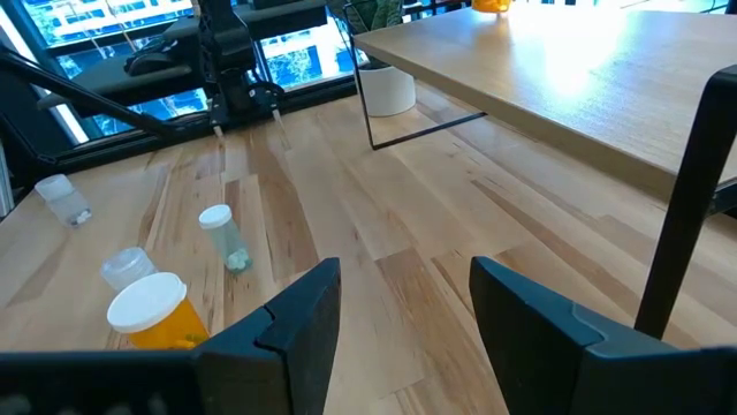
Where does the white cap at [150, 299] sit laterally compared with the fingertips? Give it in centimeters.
left: 15.4 cm
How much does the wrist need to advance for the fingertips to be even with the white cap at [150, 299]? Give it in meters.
0.106 m
